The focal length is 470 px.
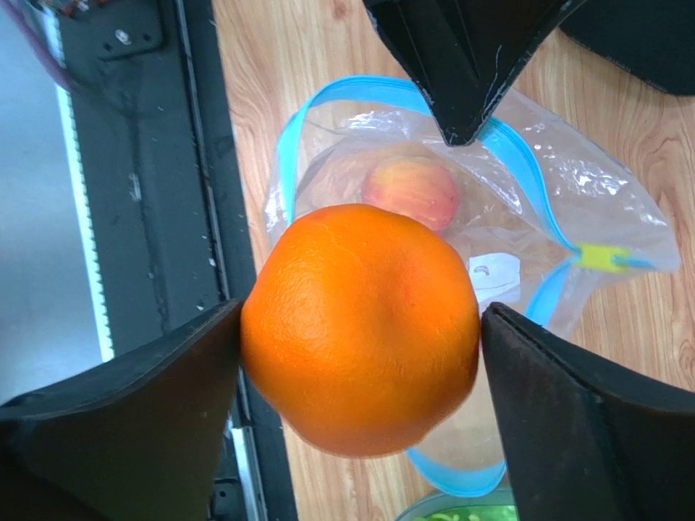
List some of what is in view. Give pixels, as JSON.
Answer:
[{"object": "bag", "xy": [601, 207]}]

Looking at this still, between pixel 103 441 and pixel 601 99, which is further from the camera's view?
pixel 601 99

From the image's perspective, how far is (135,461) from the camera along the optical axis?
0.083 meters

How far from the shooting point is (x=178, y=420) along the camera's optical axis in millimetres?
101

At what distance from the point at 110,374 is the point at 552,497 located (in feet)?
0.302

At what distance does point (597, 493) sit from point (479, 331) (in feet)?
0.218

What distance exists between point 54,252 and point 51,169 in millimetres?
81

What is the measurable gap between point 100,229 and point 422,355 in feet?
1.402

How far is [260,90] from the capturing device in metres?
0.429

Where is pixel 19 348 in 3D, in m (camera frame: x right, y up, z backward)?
(-0.333, -0.089, -0.480)

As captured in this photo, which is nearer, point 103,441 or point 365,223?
point 103,441

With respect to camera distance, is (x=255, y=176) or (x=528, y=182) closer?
(x=528, y=182)

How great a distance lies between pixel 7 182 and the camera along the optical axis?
473 mm

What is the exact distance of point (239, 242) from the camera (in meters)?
0.443

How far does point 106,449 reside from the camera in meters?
0.074

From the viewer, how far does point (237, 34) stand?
1.409 feet

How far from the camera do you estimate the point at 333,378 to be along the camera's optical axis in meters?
0.117

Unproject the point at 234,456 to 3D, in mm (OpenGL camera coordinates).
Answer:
(-108, -189, -450)
